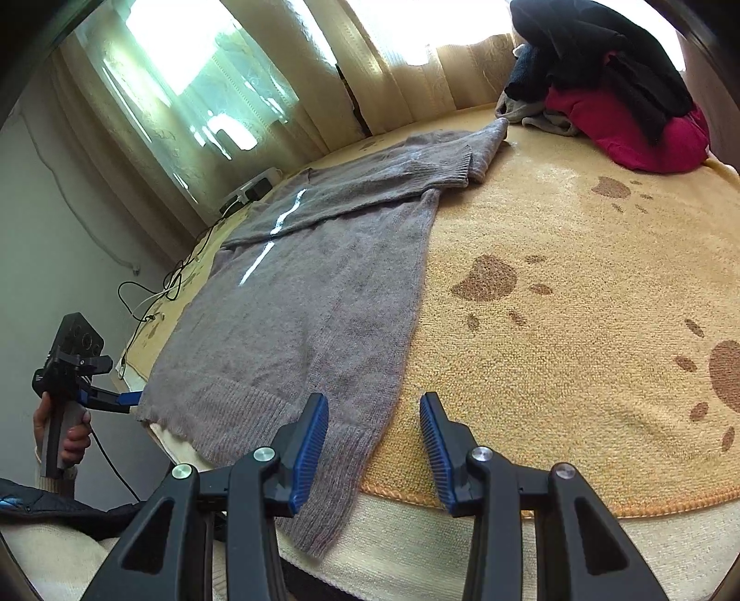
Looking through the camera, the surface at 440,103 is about 438mm away.
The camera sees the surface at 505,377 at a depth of 123mm.
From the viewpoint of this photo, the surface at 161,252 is 1076mm away.
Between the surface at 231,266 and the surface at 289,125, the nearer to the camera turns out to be the surface at 231,266.
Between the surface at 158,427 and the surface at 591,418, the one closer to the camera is the surface at 591,418.
